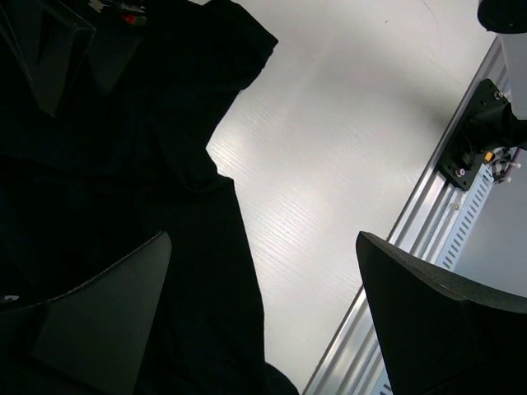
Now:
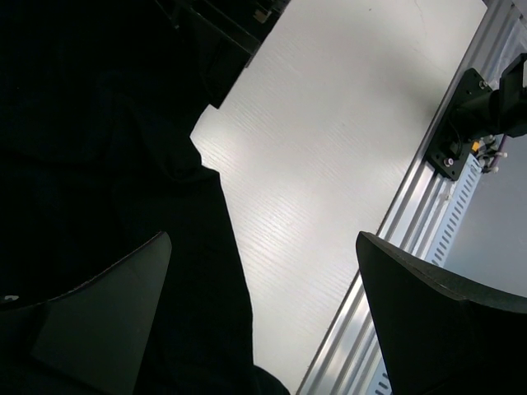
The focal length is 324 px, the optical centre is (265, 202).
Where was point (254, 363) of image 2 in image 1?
[266, 360]
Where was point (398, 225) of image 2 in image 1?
[408, 233]
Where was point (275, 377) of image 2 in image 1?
[285, 375]
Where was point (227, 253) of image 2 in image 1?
[242, 257]
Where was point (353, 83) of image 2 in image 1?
[367, 94]
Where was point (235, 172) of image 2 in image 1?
[251, 180]
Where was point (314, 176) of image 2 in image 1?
[326, 184]
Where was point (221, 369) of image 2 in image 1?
[234, 365]
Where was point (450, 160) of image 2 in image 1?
[461, 170]
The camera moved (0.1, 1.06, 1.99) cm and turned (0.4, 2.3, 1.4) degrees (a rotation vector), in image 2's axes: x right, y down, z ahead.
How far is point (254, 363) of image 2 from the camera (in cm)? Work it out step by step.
Match in image 1: (266, 360)
Lens distortion: small
Without the rotation = (266, 360) rotated by (-0.4, -2.3, -1.4) degrees = (257, 363)
Shift in x = 257 - 254 = 3 px, too small to triangulate
Depth ≈ 35.4 cm
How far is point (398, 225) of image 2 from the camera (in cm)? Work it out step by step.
Match in image 1: (408, 233)
Lens distortion: small
Without the rotation = (408, 233) rotated by (-0.4, -2.3, -1.4) degrees = (394, 231)
Shift in y = 231 - 225 = 6 px, too small to triangulate
Depth ≈ 44.7 cm
